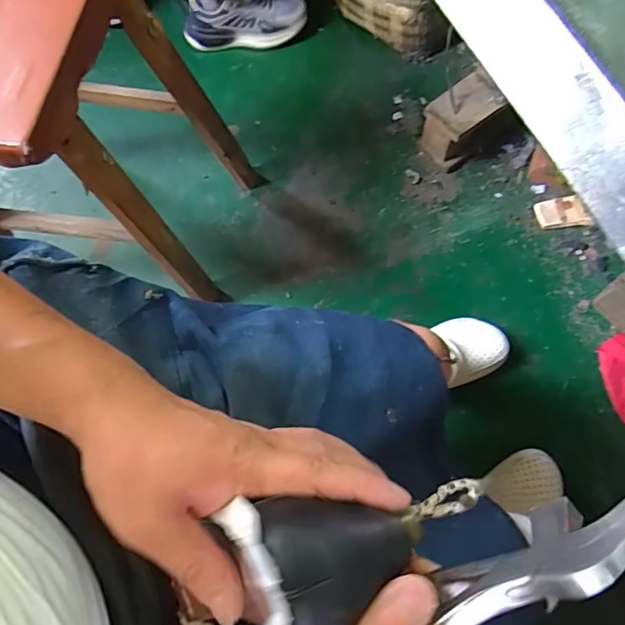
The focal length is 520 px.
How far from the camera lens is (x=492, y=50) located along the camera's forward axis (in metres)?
0.355

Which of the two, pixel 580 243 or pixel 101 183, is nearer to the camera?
pixel 101 183

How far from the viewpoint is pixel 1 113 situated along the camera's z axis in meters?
0.570

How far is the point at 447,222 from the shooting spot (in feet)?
3.501

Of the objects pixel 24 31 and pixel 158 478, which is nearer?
pixel 158 478

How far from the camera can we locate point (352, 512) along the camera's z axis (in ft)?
0.795

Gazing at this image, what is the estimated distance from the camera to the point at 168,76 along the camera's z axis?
861 millimetres

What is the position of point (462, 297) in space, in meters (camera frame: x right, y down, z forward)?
(0.289, -0.029, 1.009)

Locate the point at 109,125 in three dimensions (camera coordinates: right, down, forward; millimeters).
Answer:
(-427, -393, 1103)

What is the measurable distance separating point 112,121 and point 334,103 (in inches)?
19.07

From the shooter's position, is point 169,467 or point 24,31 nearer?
point 169,467

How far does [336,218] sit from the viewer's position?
1.081 m

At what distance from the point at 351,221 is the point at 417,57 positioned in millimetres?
441

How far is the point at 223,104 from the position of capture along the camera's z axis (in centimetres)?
119.4

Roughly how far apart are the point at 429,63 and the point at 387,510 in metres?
1.183

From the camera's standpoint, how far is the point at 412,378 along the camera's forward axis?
44.1cm

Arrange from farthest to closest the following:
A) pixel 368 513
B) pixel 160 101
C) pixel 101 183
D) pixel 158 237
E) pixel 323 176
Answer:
pixel 323 176, pixel 160 101, pixel 158 237, pixel 101 183, pixel 368 513

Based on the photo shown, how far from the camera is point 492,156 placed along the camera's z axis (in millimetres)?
1109

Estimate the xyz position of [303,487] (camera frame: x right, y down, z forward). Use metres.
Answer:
(-0.004, 0.082, 0.246)

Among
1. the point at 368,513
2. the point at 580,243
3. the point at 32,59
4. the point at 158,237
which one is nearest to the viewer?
the point at 368,513

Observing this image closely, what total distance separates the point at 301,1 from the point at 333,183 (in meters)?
0.444

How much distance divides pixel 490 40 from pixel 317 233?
730mm

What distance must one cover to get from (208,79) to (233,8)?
0.524ft
